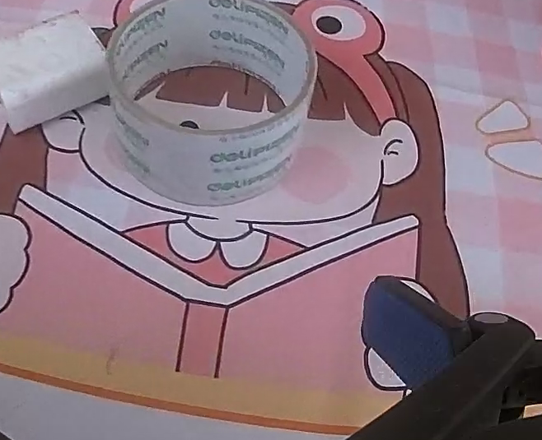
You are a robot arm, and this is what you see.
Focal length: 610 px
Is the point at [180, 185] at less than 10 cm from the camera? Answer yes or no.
no
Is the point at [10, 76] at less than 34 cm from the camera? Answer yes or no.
yes
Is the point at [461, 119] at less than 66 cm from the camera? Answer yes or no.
yes
